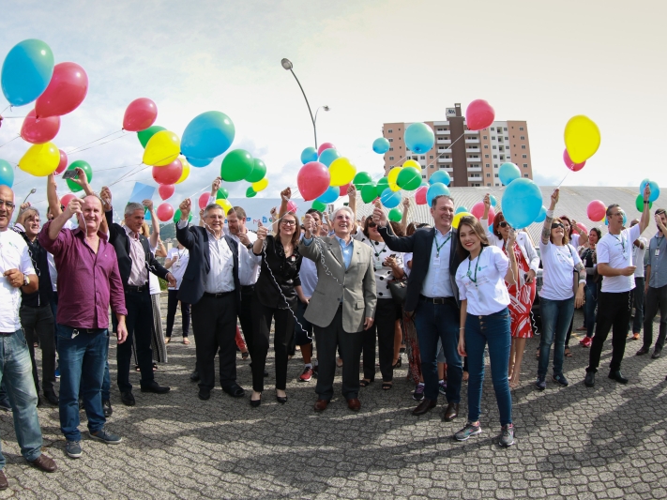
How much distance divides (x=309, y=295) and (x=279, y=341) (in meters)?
1.31

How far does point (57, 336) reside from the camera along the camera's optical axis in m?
3.56

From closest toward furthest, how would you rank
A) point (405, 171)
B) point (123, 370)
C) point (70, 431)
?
point (70, 431) → point (123, 370) → point (405, 171)

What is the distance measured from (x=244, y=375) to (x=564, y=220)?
173 inches

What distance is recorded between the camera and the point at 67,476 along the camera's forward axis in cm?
323

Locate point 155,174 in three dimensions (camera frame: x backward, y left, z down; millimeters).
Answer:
(-5796, 2248, -946)

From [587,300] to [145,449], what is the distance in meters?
6.81

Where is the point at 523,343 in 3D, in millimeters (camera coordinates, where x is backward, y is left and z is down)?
(-5243, -2129, 1050)

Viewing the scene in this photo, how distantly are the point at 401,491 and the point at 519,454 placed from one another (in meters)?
1.08

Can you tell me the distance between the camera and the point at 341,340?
464 centimetres

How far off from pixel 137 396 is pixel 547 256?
4793 mm

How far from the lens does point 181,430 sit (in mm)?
4067

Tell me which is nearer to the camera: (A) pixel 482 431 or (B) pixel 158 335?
(A) pixel 482 431

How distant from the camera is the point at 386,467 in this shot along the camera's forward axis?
3.38 meters

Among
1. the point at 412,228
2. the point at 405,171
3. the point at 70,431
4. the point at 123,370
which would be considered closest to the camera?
the point at 70,431

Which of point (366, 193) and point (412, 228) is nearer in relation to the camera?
point (412, 228)

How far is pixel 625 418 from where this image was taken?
4156mm

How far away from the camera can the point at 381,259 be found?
5374 millimetres

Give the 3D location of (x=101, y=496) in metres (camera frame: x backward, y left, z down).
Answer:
(-2.98, 1.51, 1.60)

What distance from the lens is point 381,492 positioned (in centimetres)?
304

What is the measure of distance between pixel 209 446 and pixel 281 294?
1.66 metres

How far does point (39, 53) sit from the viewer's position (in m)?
3.67

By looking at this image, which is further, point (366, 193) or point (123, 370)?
point (366, 193)
